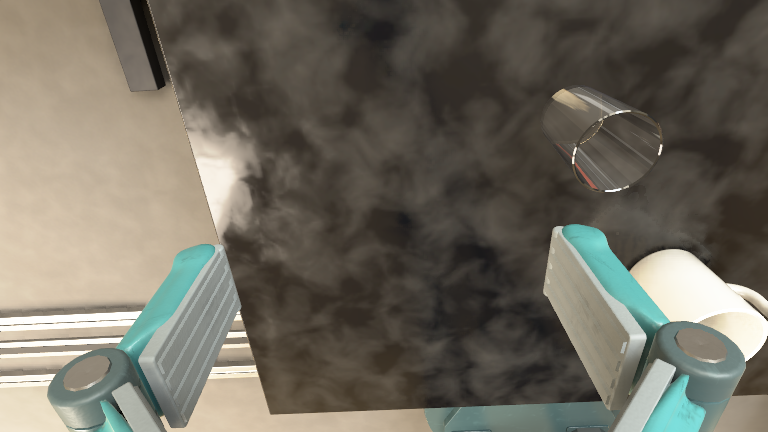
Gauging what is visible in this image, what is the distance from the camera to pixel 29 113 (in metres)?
0.818

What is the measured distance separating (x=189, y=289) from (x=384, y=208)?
30.9 cm

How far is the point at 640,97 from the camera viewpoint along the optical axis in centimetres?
36.4

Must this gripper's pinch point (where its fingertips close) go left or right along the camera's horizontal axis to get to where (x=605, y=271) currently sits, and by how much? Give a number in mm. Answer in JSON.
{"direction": "right", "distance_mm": 53}

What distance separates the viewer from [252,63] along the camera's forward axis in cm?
35.0

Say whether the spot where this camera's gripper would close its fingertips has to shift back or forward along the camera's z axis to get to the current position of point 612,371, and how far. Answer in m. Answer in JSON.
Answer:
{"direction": "back", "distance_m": 0.037}

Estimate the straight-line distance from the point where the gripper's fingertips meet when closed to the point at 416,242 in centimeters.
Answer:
30.2

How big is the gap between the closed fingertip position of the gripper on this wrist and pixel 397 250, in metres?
0.306

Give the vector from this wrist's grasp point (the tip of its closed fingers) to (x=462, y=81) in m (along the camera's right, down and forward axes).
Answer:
(0.062, -0.125, 0.222)

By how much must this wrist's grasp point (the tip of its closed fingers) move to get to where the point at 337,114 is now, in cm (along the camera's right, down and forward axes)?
(-4.1, -10.1, 23.5)

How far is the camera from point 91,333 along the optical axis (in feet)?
3.612

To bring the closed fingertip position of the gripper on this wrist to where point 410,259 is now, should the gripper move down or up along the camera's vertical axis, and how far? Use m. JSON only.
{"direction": "down", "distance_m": 0.029}

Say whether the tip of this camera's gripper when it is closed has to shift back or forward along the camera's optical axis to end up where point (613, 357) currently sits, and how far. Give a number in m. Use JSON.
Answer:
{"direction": "back", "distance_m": 0.040}

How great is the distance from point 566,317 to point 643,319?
0.028 m

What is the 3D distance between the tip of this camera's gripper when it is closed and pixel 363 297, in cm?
34.5

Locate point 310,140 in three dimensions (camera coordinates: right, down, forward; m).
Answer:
(-0.064, -0.066, 0.382)

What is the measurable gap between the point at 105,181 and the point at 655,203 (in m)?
0.950

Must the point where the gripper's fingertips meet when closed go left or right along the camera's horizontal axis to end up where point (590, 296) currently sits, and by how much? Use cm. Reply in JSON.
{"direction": "right", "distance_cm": 4.8}

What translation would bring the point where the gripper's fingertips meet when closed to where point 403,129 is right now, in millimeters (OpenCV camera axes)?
(15, -90, 242)

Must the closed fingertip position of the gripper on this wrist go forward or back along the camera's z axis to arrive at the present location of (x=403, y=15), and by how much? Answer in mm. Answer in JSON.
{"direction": "forward", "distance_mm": 197}
